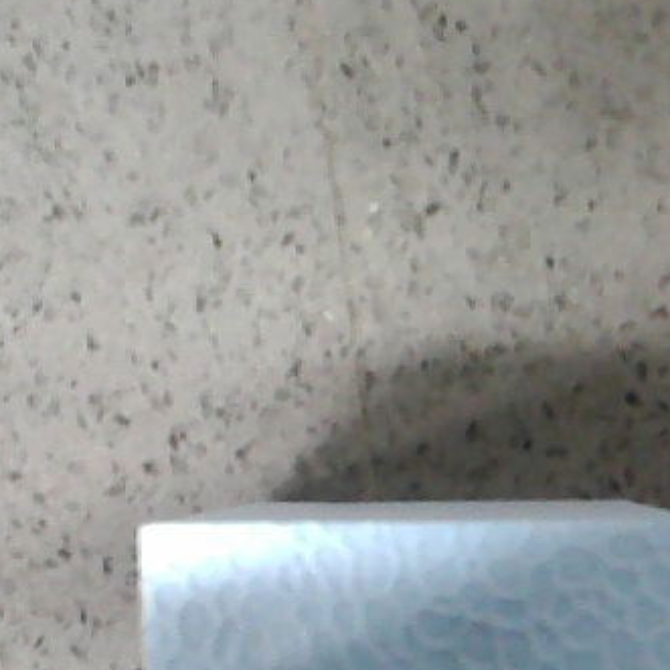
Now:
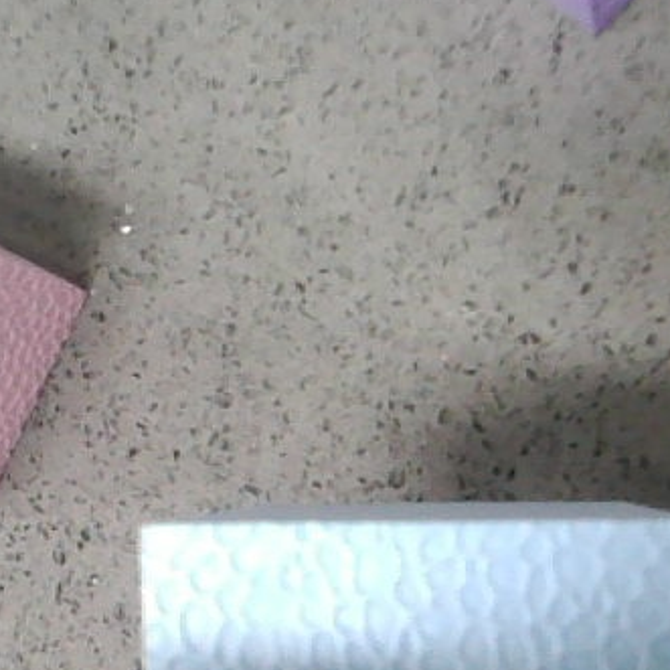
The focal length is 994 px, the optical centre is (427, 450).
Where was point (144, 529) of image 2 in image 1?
moved
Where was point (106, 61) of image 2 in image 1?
out of view
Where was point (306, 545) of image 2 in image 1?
moved
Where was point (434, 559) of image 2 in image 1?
moved
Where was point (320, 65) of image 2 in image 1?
out of view
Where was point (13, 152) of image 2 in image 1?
out of view
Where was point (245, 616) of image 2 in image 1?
moved
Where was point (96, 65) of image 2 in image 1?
out of view
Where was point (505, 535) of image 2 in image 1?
moved
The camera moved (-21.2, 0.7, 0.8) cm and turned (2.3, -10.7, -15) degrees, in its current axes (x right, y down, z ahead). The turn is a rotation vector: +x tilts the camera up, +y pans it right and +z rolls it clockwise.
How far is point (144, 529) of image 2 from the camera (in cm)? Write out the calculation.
In image 1: it moved, so can't triangulate
Depth ≈ 10.1 cm
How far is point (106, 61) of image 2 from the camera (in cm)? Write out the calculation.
In image 1: out of view, so can't triangulate
Depth ≈ 23.3 cm
